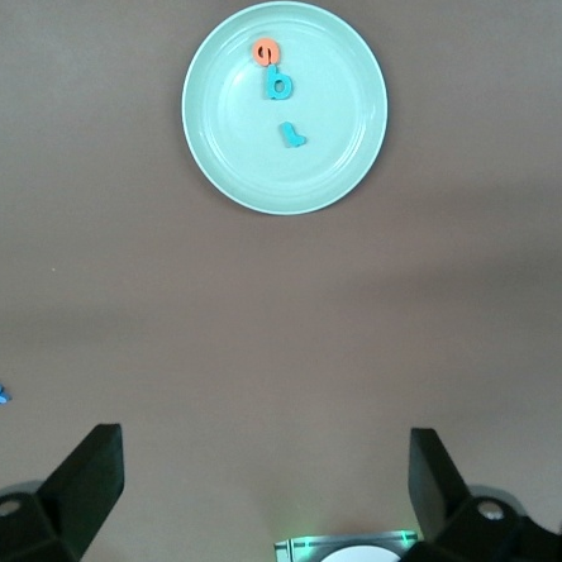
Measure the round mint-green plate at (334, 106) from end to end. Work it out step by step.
Actual size ≈ 20.0 cm
Edges: (284, 1), (284, 214)
Size in the image = 214 − 1 = 213 px
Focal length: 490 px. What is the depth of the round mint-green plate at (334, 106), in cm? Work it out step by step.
Depth = focal length × actual size / size in the image = 490 × 20.0 / 213 = 46.0 cm
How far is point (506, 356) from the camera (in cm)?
58.7
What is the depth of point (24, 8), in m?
0.464
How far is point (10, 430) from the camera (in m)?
0.611
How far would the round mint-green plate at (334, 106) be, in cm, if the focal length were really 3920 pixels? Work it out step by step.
Depth = focal length × actual size / size in the image = 3920 × 20.0 / 213 = 368.1 cm
